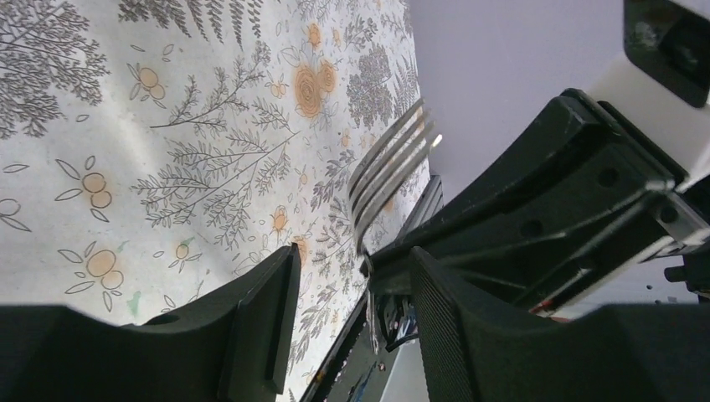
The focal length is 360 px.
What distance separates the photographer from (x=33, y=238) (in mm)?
141

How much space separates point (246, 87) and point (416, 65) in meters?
0.447

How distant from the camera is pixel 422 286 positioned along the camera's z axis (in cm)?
10.8

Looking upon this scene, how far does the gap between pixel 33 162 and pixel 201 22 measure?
0.403 ft

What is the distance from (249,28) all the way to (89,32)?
0.113 m

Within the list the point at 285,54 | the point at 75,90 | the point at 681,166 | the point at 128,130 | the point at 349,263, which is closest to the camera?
the point at 681,166

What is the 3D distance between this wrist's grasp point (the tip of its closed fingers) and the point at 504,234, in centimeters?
6.6

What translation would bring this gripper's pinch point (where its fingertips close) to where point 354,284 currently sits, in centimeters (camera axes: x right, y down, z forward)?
(0.0, 7.0, 25.5)

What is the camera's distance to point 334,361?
0.366 metres

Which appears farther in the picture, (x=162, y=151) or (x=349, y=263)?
(x=349, y=263)

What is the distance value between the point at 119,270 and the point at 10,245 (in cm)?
4.3

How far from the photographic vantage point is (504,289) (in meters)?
0.184

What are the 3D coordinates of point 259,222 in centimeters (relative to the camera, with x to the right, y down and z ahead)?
(-7.1, 1.3, 26.1)

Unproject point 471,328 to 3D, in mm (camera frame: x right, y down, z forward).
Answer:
(21, 22, 64)

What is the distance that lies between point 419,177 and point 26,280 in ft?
1.844

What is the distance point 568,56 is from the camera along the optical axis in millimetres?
598

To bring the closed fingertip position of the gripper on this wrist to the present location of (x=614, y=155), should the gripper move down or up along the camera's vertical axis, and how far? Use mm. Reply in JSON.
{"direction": "up", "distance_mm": 37}

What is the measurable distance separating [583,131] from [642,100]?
0.027m

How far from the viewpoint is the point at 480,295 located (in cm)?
9.2

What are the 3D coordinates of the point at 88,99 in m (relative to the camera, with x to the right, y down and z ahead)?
(-0.119, -0.047, 0.158)

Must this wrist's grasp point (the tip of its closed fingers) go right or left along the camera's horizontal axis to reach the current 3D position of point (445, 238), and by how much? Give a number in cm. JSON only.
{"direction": "right", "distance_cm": 4.3}

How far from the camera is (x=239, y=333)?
0.235ft

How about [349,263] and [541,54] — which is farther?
[541,54]

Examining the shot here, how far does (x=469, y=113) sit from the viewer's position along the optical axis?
0.702 meters

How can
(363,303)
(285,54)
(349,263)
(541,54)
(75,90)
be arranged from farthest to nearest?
1. (541,54)
2. (363,303)
3. (349,263)
4. (285,54)
5. (75,90)

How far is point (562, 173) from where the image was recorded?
0.152 metres

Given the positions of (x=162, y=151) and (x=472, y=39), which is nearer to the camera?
(x=162, y=151)
